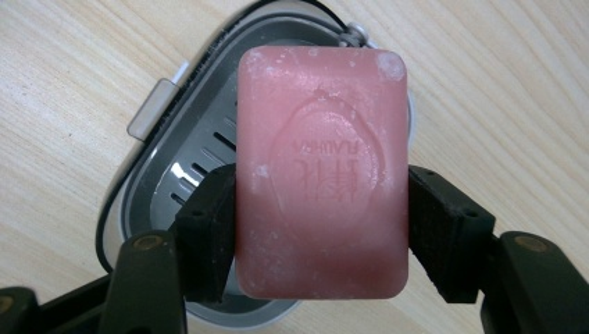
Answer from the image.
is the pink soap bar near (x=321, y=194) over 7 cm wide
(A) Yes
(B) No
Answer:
(B) No
